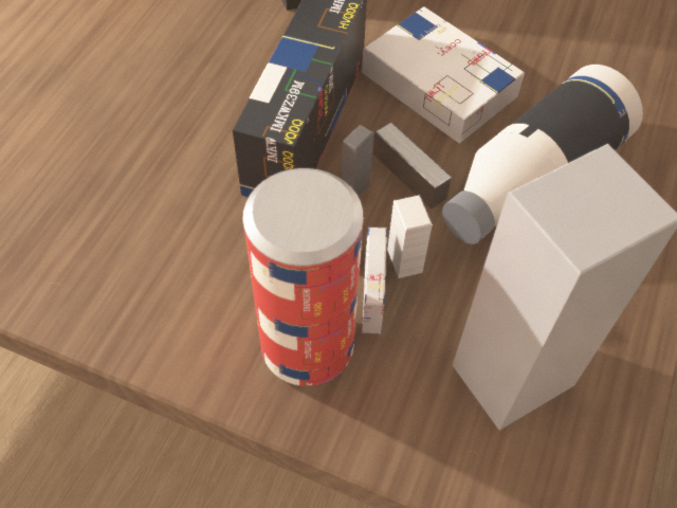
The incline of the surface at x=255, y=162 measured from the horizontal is 90°.
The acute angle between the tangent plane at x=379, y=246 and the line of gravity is 89°.
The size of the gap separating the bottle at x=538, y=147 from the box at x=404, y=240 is 0.019 m.
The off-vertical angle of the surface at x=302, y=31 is 90°.
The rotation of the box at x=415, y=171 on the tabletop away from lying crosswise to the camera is 51°.
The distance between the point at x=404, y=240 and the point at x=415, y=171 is 0.071 m.
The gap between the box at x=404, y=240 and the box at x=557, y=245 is 0.061 m.
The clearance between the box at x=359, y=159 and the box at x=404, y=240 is 0.042 m.
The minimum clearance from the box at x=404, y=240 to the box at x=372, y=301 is 0.005 m.
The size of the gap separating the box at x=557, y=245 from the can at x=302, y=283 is 0.057 m.
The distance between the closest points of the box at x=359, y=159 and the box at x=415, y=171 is 0.020 m.
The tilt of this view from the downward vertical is 33°.
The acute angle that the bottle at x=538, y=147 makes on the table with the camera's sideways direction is 44°.
